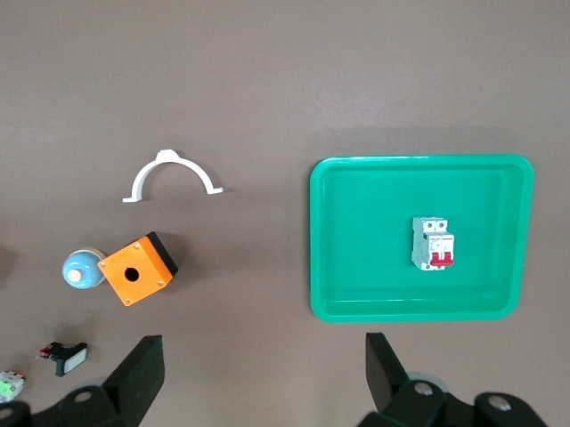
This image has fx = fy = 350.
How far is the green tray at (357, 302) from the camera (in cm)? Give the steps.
Physical size ≈ 33.3 cm
Edge pixels: (309, 240), (526, 237)
Size in pixels = sqrt((526 - 309)^2 + (240 - 237)^2) = 217 px
Distance from the camera = focal length * physical size / size in pixels = 350 * 33.3 / 217 = 53.7 cm
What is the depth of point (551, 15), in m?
0.487
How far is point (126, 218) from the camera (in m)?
0.547
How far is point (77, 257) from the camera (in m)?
0.528
